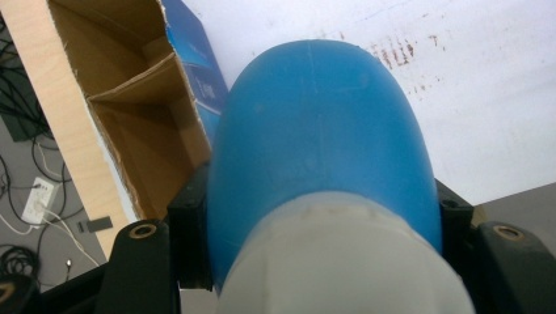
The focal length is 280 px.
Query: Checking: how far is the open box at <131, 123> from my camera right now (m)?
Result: 0.316
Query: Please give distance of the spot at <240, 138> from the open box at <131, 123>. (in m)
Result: 0.278
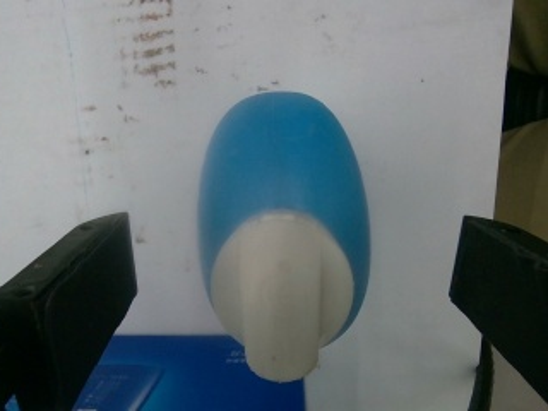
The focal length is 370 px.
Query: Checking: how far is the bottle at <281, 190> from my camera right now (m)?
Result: 0.100
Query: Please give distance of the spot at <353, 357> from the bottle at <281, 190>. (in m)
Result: 0.235
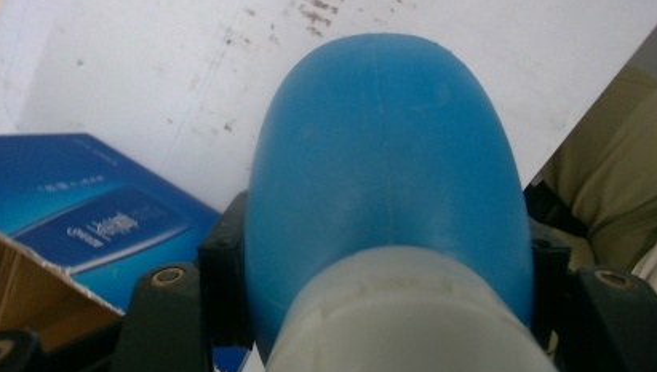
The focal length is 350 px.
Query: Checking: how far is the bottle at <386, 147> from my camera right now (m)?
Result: 0.073
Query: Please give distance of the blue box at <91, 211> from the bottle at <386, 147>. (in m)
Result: 0.248
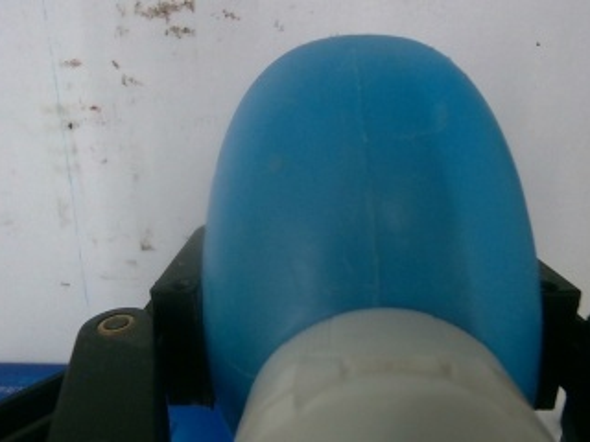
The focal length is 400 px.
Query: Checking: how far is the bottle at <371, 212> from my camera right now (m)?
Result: 0.069
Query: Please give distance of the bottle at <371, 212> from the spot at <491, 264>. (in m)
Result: 0.023
